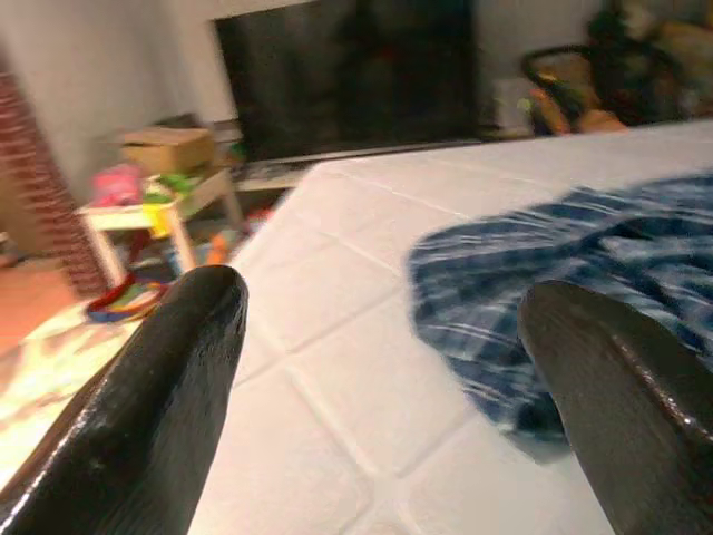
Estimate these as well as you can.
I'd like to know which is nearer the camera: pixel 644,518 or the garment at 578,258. pixel 644,518
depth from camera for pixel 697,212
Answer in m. 0.223
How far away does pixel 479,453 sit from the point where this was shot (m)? 0.201
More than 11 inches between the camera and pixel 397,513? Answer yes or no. no
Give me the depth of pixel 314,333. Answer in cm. 29.8
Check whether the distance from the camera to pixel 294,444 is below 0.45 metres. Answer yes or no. yes
